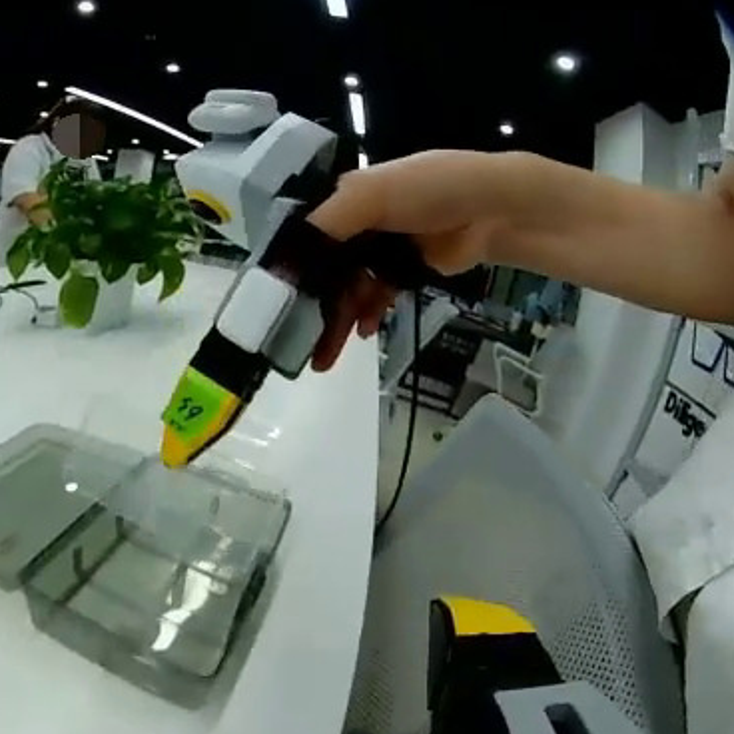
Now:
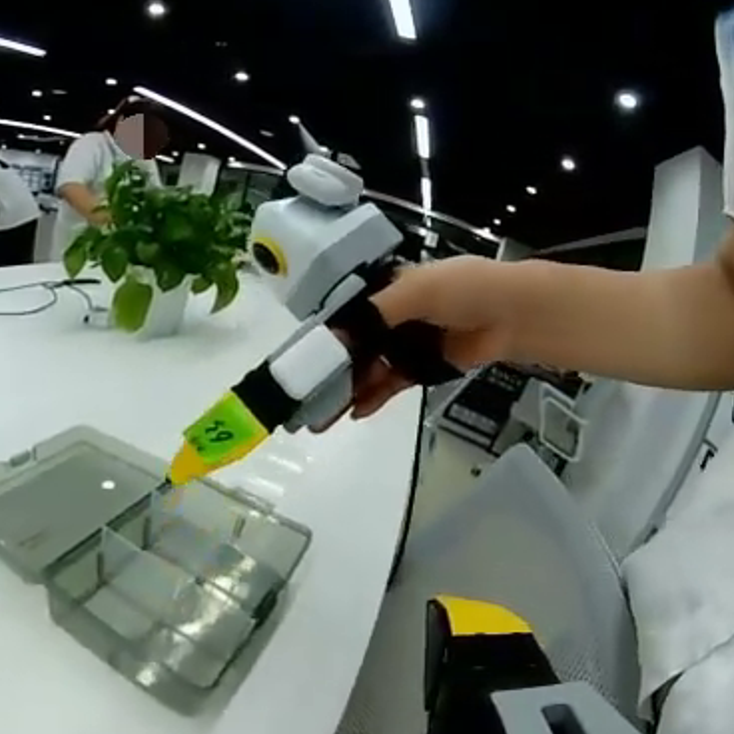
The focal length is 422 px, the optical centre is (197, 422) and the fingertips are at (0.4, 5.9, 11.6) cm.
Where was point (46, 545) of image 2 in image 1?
[18, 549]
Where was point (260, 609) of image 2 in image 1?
[250, 588]
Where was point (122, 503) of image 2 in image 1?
[91, 497]
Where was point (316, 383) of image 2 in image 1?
[268, 327]
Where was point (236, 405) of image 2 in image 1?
[199, 379]
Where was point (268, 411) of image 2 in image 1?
[231, 377]
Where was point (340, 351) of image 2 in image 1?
[286, 288]
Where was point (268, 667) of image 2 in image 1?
[265, 647]
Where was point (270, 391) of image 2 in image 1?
[226, 352]
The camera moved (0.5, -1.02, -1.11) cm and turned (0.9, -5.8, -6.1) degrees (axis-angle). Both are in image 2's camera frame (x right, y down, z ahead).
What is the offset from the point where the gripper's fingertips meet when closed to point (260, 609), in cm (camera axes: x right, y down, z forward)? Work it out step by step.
Same point in image 1: (250, 588)
Lens distortion: too large to triangulate
Depth ≈ 23.3 cm
Right of the camera ≈ 3.8 cm
Down from the camera ≈ 11.2 cm
Offset = (right, down, depth) − fingertips = (3.8, 11.2, 23.3) − (0.4, 5.9, 11.6) = (3.4, 5.3, 11.7) cm
Would the fingertips close on that exact spot? no
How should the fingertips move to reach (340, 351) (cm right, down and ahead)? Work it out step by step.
Same point in image 1: (286, 288)
Lens distortion: too large to triangulate
Depth ≈ 17.8 cm
Right of the camera ≈ 6.4 cm
Down from the camera ≈ -3.1 cm
Offset = (right, down, depth) − fingertips = (6.4, -3.1, 17.8) − (0.4, 5.9, 11.6) = (6.0, -9.0, 6.2) cm
Would the fingertips close on that exact spot? no
